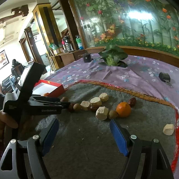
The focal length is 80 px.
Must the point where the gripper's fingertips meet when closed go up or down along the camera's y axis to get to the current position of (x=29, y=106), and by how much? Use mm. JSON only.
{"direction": "up", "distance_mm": 22}

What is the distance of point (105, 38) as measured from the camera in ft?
3.976

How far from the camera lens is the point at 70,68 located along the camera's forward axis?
1.867ft

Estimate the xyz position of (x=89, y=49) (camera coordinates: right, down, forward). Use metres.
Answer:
(0.014, -0.731, 1.442)

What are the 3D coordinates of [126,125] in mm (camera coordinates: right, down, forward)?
(82, 75, 159)

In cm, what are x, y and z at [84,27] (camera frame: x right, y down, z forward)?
(-7.3, -117.3, 129.2)

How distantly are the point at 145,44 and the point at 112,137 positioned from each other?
1309 mm

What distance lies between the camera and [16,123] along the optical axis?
110 millimetres

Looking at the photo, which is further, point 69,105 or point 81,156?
point 69,105

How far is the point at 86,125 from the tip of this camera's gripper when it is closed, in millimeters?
64

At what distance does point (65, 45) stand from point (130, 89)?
1935 mm

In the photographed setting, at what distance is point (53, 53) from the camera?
6.259 ft

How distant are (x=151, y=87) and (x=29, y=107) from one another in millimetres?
332

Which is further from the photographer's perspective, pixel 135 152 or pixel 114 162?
pixel 114 162

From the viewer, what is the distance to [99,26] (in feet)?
3.701

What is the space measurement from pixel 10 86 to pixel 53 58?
10.029ft

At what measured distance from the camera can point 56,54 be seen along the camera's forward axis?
6.176ft

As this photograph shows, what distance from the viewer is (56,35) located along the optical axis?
184.9cm

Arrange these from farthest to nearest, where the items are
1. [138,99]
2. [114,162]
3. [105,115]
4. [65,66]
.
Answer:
[65,66], [138,99], [105,115], [114,162]

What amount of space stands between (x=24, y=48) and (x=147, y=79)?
5253mm

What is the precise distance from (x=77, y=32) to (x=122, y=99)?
1.783m

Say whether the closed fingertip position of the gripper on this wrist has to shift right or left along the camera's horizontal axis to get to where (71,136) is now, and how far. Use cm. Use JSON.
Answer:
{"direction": "left", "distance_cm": 3.1}

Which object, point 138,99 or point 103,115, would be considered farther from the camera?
point 138,99

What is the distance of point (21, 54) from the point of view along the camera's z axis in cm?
328.2

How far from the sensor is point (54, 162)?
0.363 ft

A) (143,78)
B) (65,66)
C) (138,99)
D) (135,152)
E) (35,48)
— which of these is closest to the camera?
(135,152)

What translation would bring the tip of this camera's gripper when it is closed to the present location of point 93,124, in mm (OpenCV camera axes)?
(17, 29, 54)
